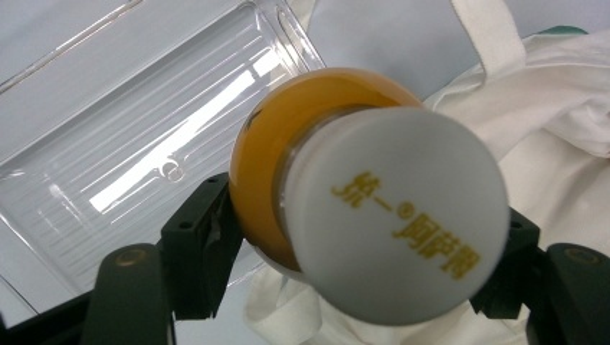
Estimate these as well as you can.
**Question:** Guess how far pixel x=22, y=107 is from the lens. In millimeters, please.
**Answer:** Pixel x=22, y=107 appears at a camera distance of 226 millimeters.

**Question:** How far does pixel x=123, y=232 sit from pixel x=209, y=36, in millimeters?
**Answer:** Taking depth into account, pixel x=209, y=36 and pixel x=123, y=232 are 168 millimeters apart.

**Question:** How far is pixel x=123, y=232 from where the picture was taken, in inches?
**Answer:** The z-distance from the camera to pixel x=123, y=232 is 9.8 inches.

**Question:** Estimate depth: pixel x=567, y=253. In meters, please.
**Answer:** Pixel x=567, y=253 appears at a camera distance of 0.068 meters.

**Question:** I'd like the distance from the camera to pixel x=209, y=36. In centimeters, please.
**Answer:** In camera coordinates, pixel x=209, y=36 has a depth of 23.0 centimeters.

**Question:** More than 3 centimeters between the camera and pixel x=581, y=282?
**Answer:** yep

